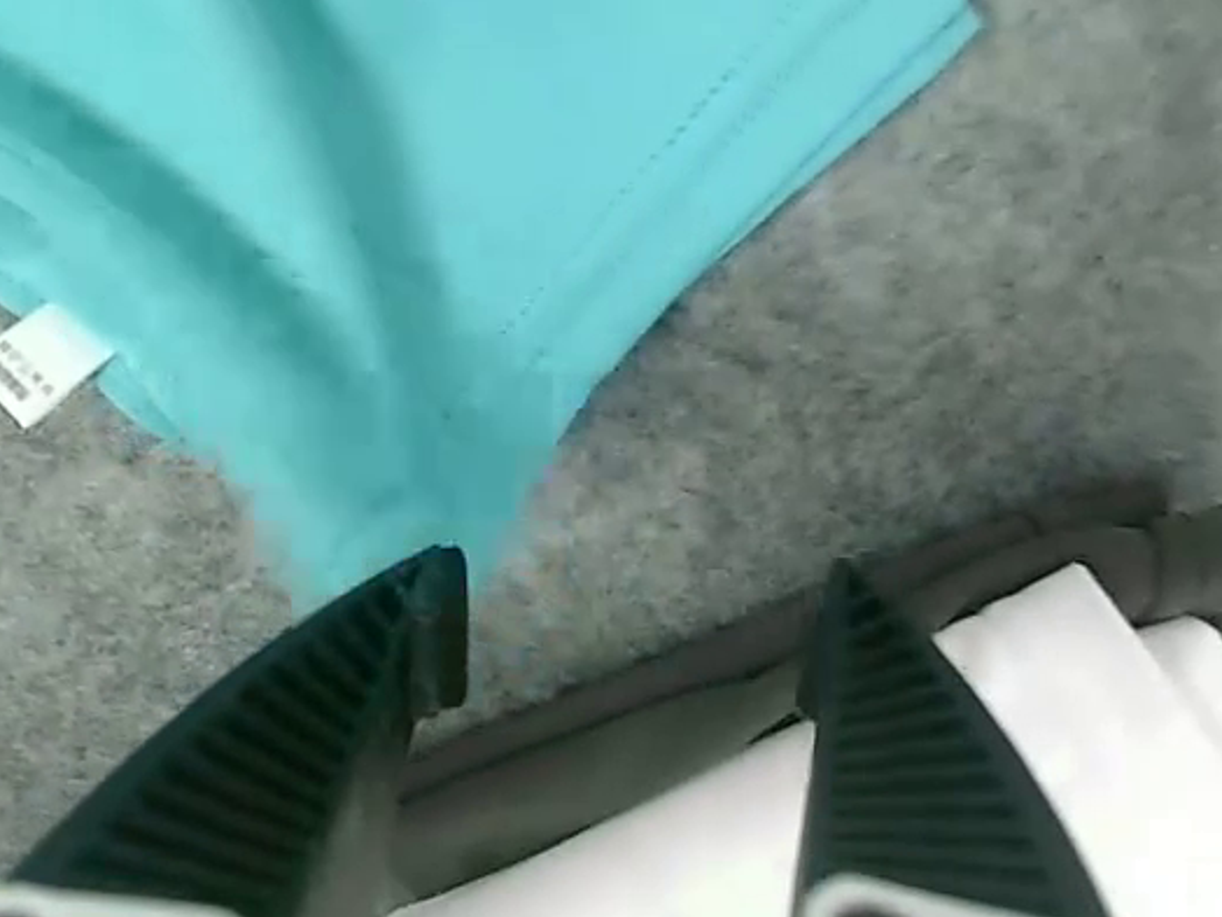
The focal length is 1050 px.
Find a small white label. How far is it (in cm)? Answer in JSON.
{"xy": [43, 369], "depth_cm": 18.3}
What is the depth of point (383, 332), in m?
0.18
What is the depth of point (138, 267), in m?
0.17
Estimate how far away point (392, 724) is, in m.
0.11
